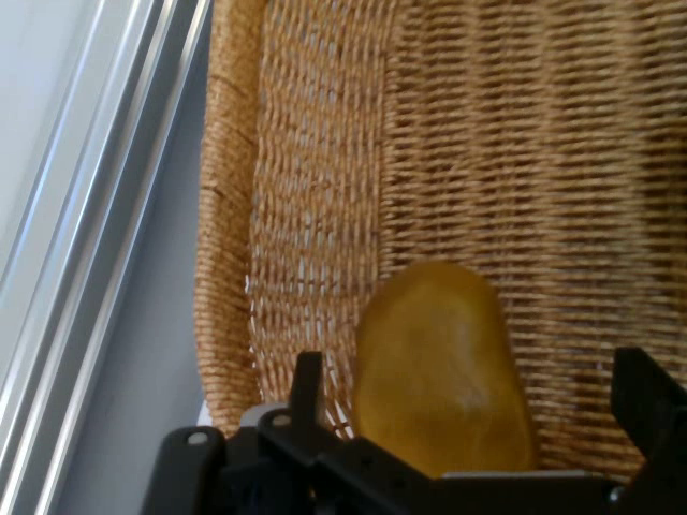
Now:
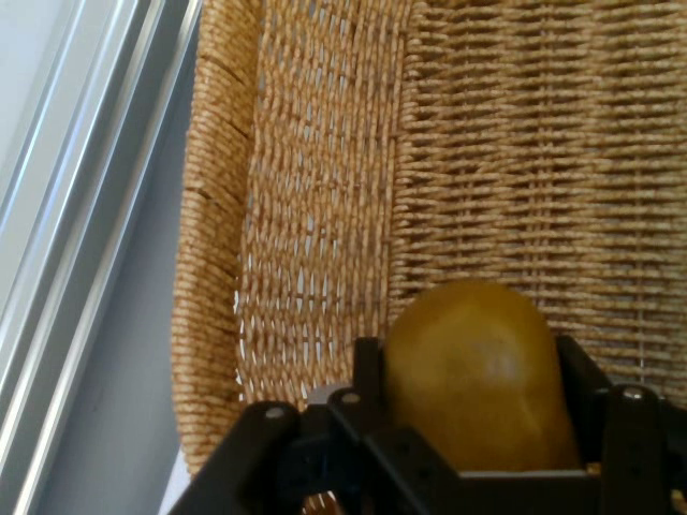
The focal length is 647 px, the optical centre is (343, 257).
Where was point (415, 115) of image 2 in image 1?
[396, 122]
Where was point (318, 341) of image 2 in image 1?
[318, 320]
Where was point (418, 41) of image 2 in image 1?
[396, 59]
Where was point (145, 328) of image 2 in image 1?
[155, 332]
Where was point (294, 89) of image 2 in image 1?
[290, 103]
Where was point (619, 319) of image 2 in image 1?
[576, 288]
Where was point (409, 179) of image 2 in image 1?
[393, 178]
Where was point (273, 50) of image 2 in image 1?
[271, 70]
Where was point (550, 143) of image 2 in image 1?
[512, 142]
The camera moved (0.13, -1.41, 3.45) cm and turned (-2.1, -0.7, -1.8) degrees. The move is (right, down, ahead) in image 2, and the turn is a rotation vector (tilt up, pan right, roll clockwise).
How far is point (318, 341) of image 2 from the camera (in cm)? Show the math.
Match in image 1: (318, 320)
Lens distortion: small
Without the rotation = (318, 320) rotated by (2.1, 0.7, 1.8) degrees = (324, 295)
Parallax in y = 295 - 341 = -46 px
Pixels from centre = 295 - 257 = 38 px
Depth = (focal length * move down - pixels from centre * move ahead) / parallax = (647 * (-1.41) - 38 * 3.45) / (-46) = (-912.27 - 131.1) / (-46) = -1043.37 / (-46) = 22.7 cm
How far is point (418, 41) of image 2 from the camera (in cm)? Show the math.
Match in image 1: (396, 59)
Lens distortion: small
Without the rotation = (396, 59) rotated by (2.1, 0.7, 1.8) degrees = (411, 34)
Parallax in x = 411 - 418 = -7 px, too small to triangulate
Depth ~ 25.2 cm
